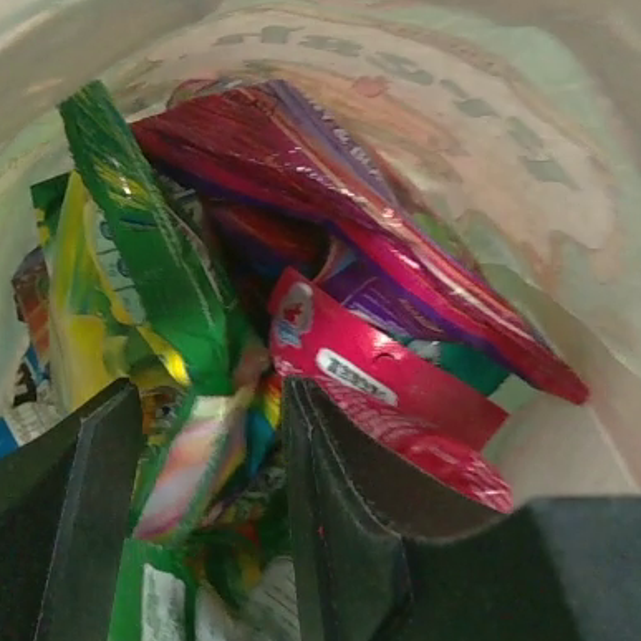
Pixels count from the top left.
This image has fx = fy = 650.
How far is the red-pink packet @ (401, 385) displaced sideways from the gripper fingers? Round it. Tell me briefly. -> Something like 0.05 metres to the right.
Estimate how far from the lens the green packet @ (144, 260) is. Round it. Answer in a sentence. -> The green packet @ (144, 260) sits about 0.14 metres away.
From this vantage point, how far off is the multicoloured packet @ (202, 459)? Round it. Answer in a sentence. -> Its depth is about 0.15 metres.
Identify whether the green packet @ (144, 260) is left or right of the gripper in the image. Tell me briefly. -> Should be left.
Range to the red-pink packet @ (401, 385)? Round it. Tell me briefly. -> Approximately 0.16 metres.
